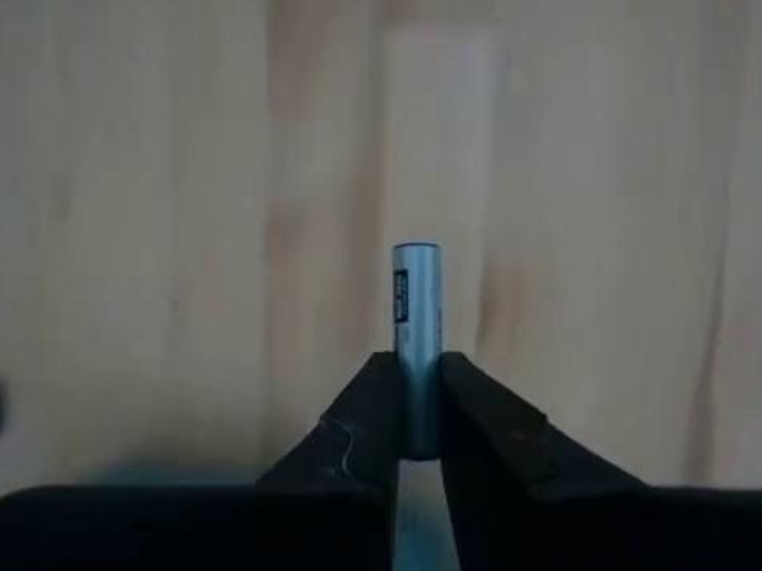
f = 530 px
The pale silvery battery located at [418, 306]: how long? approx. 42 mm
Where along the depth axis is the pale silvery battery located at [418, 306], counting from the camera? approx. 105 mm
